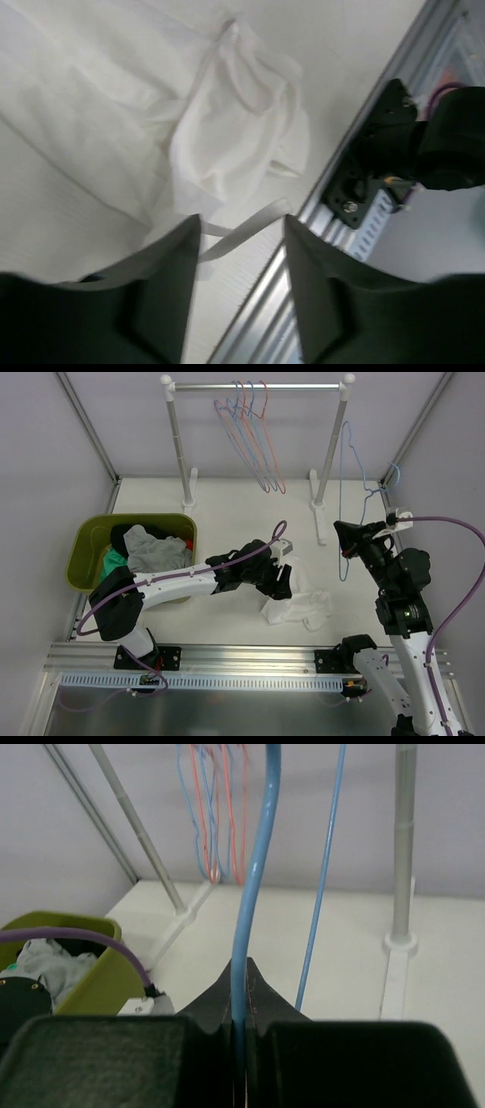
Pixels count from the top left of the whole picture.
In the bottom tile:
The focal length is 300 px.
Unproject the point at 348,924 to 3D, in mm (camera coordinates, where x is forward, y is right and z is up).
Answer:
(629, 224, 12)

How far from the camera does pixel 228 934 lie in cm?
71.0

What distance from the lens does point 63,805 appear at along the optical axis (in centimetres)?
83.6

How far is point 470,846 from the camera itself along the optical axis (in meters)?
0.550

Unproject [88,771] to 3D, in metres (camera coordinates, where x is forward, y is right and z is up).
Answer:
(0.808, -0.428, 0.439)

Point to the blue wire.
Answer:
[252, 896]

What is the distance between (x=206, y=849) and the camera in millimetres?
837

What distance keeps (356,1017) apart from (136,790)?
76.6cm

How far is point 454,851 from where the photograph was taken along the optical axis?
22.39 inches

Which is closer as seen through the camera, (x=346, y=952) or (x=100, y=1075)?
(x=100, y=1075)

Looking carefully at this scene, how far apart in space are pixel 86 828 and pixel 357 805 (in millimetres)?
779

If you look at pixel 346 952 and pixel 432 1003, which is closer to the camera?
pixel 432 1003

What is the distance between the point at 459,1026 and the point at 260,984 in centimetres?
46.7

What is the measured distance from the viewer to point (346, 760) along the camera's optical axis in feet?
1.762

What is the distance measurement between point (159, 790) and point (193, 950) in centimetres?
42.4

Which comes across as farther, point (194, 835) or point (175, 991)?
point (194, 835)

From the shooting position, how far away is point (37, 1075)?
1.19 inches

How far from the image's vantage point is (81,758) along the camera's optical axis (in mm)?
787
